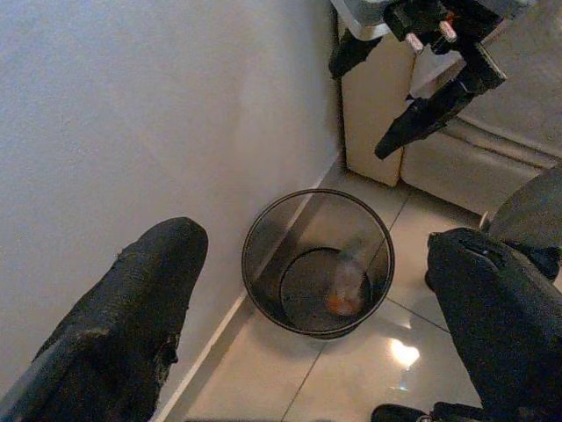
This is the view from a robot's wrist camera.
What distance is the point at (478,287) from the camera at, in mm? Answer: Its depth is about 79mm.
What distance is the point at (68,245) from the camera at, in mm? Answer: Its depth is about 335mm.
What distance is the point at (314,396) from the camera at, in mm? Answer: Its depth is about 703mm.
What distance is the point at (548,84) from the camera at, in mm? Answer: Its depth is about 459mm.
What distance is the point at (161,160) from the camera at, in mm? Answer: Its depth is about 392mm.
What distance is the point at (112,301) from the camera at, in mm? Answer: Its depth is about 63mm.
